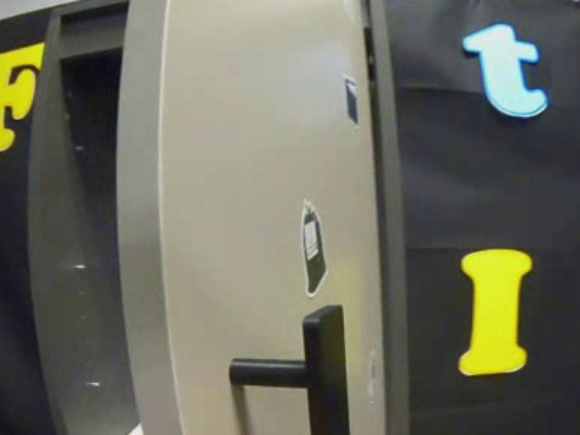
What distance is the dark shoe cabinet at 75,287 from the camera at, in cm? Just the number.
53.1
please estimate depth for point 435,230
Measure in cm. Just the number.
101.4
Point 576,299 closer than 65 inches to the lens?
Yep
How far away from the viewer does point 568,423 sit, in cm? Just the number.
96.1
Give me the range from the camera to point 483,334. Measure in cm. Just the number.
99.3
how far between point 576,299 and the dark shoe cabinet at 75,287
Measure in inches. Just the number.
40.7
